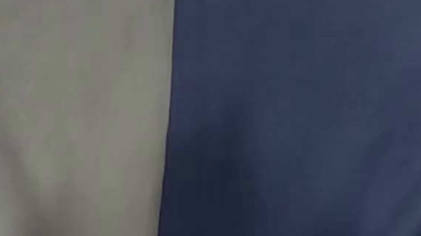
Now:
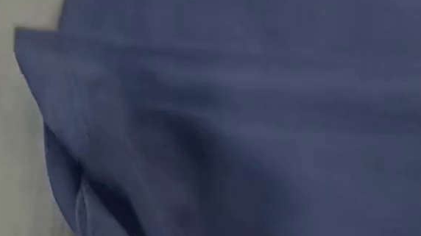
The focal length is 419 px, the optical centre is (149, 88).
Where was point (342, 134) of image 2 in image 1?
[377, 46]
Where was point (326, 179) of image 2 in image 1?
[369, 72]
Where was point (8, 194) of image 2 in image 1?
[155, 84]
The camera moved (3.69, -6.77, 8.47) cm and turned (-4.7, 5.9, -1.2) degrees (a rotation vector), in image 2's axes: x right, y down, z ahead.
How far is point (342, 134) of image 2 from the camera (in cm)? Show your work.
Match in image 1: (377, 46)
Lens distortion: too large to triangulate
Estimated depth ≈ 18.0 cm
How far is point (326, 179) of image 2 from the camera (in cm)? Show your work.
Match in image 1: (369, 72)
Lens distortion: too large to triangulate
Estimated depth ≈ 17.0 cm
